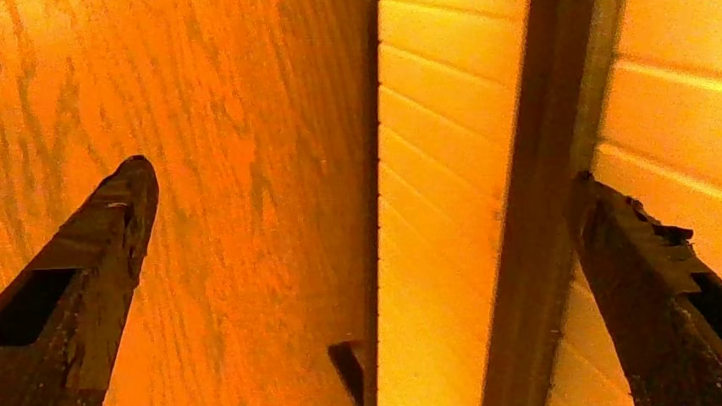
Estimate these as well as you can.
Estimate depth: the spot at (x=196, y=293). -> 430 mm
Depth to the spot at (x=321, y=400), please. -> 527 mm
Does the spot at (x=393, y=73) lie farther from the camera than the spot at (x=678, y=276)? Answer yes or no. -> Yes
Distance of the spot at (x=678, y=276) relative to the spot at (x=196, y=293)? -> 387 mm
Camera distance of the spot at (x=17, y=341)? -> 74 mm
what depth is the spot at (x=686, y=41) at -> 117 mm
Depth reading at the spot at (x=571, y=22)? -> 133 mm
